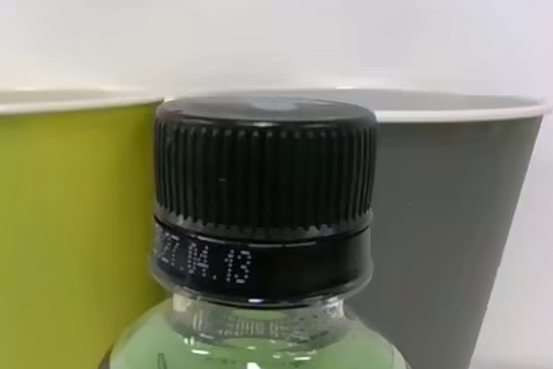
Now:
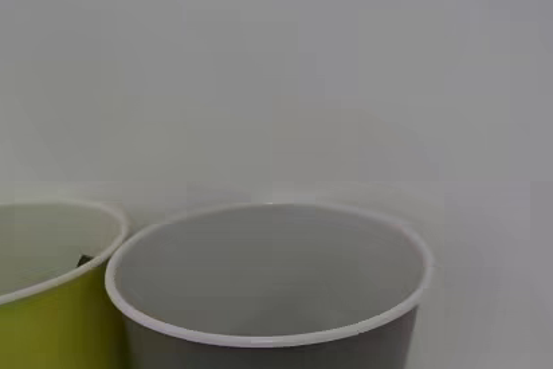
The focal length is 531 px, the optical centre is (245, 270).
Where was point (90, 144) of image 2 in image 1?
[126, 15]
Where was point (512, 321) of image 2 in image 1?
out of view
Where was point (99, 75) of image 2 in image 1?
out of view
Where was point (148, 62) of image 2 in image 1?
out of view
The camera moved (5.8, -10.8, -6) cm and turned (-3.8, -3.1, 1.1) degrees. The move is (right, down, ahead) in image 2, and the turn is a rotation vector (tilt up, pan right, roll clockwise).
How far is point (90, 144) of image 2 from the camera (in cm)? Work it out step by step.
Match in image 1: (126, 15)
Lens distortion: small
With the camera's turn undone = (126, 15) rotated by (3.8, 3.1, -1.1) degrees = (147, -25)
Shift in y = -25 - 144 = -169 px
Pixels from centre = -25 - 270 = -295 px
Depth = (focal length * move down - pixels from centre * move ahead) / shift = (531 * (-10.8) - (-295) * (-6)) / (-169) = (-5734.8 - 1770) / (-169) = -7504.8 / (-169) = 44.4 cm
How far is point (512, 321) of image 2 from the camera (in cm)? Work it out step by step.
Match in image 1: out of view, so can't triangulate
Depth ~ 44.0 cm
